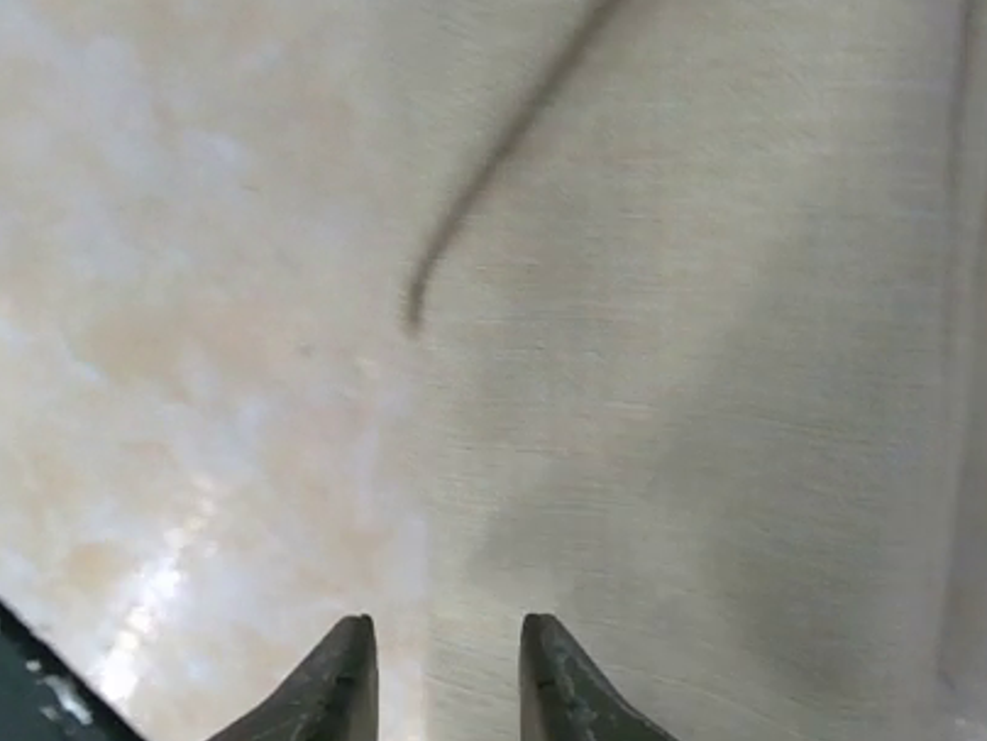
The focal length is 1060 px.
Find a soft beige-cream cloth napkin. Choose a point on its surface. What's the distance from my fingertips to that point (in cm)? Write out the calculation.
Where the fingertips would meet: pixel (449, 632), depth ≈ 14.9 cm
Soft beige-cream cloth napkin: pixel (695, 64), depth ≈ 14.1 cm
Ahead = object depth − fingertip depth = 14.1 − 14.9 = -0.8 cm
Right of the fingertips ≈ 3.3 cm
Down from the fingertips ≈ -7.7 cm
Straight-line distance = √(ahead² + right² + down²) = √((-0.8)² + 3.3² + (-7.7)²) = 8.4 cm
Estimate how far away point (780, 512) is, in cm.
15.4
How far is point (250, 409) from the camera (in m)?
0.209
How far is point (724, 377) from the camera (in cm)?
15.2
